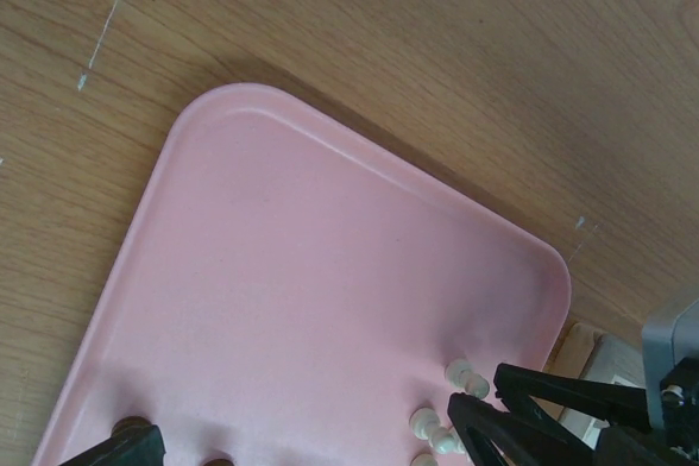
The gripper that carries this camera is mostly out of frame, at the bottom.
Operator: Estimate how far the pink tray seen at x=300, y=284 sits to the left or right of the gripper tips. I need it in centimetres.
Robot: It's 3.6 cm left.
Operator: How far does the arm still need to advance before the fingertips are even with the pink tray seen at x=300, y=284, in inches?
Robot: 4.8 in forward.
